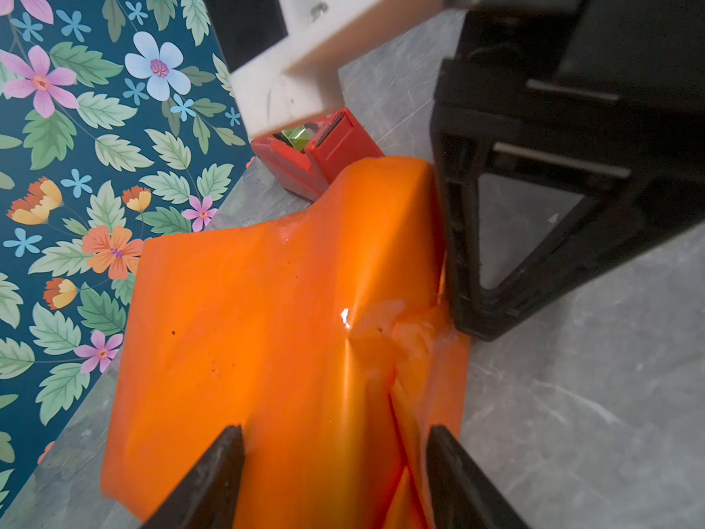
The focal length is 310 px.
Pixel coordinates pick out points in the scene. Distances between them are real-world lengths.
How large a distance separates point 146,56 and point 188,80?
5.8cm

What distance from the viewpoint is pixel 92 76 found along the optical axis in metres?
0.399

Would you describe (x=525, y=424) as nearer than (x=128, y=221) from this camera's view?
Yes

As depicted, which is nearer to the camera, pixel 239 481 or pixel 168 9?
pixel 239 481

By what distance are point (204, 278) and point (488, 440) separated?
6.14 inches

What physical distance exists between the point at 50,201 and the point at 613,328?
1.858ft

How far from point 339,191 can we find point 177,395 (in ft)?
0.352

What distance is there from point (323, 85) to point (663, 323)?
5.83 inches

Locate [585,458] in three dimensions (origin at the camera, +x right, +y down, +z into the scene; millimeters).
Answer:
(81, 64, 110)

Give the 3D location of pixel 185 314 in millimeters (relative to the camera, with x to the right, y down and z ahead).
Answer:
(-89, 25, 158)

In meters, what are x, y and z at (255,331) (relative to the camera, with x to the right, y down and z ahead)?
(-0.041, 0.026, 0.125)

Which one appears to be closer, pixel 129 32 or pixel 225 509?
pixel 225 509

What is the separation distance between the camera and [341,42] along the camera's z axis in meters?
0.087

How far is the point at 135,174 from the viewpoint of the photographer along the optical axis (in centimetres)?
44.1

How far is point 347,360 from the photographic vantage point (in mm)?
85

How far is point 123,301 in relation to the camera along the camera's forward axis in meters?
0.441

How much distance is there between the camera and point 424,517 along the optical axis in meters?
0.093

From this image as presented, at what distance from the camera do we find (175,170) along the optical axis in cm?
47.5

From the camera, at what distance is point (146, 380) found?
150 millimetres

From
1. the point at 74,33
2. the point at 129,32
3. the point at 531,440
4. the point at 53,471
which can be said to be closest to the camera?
the point at 531,440

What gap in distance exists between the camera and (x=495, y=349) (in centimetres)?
14.6

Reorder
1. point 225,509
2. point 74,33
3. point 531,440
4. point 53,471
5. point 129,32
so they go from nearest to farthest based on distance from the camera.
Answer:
1. point 225,509
2. point 531,440
3. point 53,471
4. point 74,33
5. point 129,32

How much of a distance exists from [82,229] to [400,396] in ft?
1.648
